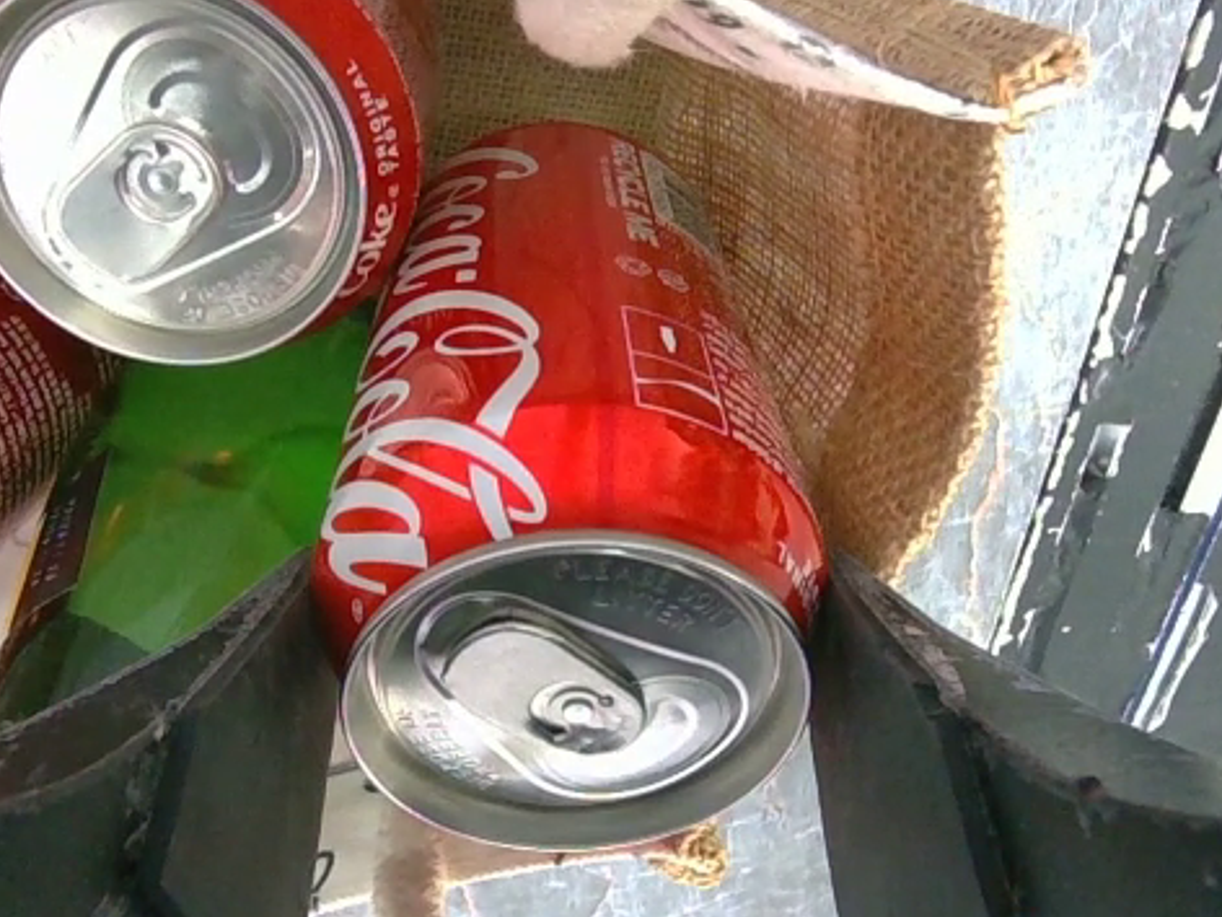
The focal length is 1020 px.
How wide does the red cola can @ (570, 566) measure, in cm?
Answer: Around 5.7 cm
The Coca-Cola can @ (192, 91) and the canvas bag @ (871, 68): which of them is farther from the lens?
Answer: The Coca-Cola can
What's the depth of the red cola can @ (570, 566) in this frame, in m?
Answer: Around 0.107 m
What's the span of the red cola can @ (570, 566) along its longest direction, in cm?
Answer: Around 11.1 cm
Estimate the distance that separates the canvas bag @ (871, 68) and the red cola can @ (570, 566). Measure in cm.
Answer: Around 6.0 cm
